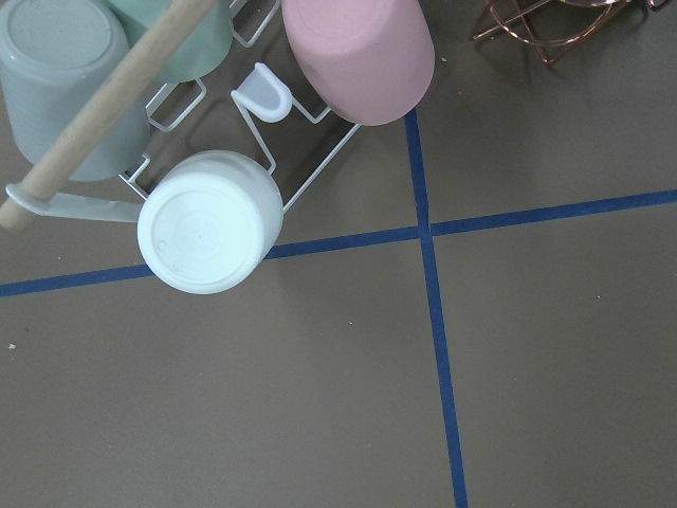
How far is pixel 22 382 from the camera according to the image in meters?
0.397

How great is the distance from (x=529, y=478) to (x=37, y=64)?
42.6 centimetres

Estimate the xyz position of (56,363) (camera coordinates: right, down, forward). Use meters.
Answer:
(-0.227, 0.086, 0.395)

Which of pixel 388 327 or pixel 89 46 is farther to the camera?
pixel 388 327

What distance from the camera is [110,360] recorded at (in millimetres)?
394

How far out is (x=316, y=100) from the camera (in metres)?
0.375

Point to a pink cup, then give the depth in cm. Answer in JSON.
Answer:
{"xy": [359, 54], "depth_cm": 22.5}

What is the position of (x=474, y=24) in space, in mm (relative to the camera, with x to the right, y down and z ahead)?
(102, -174, 370)

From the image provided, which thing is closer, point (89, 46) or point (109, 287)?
point (89, 46)

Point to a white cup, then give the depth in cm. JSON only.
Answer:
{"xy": [209, 236], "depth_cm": 22.6}

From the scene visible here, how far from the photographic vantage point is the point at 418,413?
0.388 meters

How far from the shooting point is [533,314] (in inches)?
15.00

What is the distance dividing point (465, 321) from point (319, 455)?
0.517 feet

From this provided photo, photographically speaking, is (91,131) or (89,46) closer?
(91,131)

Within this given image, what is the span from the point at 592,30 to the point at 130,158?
0.333 metres

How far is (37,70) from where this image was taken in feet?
0.758

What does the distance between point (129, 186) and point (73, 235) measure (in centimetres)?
6.0

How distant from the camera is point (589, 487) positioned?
0.388 meters

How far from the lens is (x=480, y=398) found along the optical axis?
0.386 m
